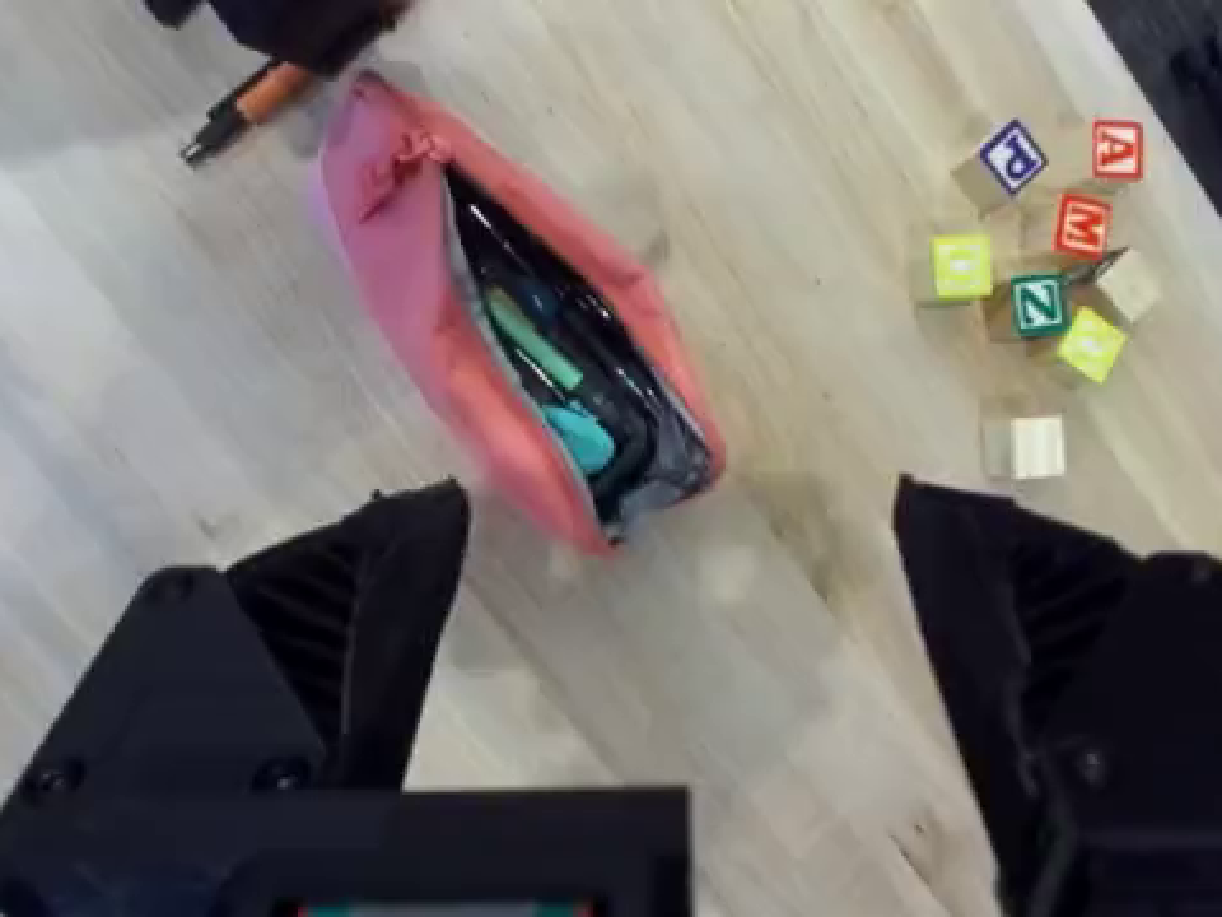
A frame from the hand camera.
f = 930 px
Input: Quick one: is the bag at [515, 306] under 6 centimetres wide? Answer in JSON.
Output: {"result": false}
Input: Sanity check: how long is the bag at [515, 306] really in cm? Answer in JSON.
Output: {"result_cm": 21.6}
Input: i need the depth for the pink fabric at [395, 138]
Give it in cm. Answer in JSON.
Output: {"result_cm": 35.2}
